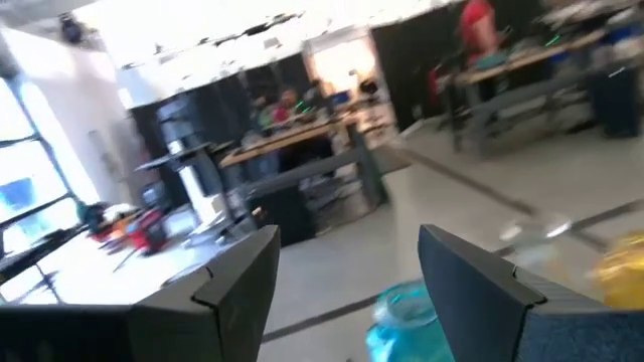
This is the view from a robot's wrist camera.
> i need the depth for the spot at [234, 87]
Report lengths in metres. Leave out the unit.
3.01
> Given the spot at [575, 94] and the spot at [308, 251], return the one closer to the camera.
spot at [308, 251]
> What's the z-distance of the spot at [70, 38] from the camera in metres? Leave out the unit.
4.75
> For this image, is the camera closer to the spot at [320, 252] or not, when compared with the spot at [510, 346]?
No
> Based on this photo, what's the distance between the spot at [308, 251] and the spot at [70, 38] in metres? Leave out the unit.
4.96
> what depth is the spot at [227, 283] at
Report lengths in metres. Leave out the unit.
0.07
> The spot at [320, 252] is how far from the spot at [234, 87] in metres? Leave out the unit.
1.70
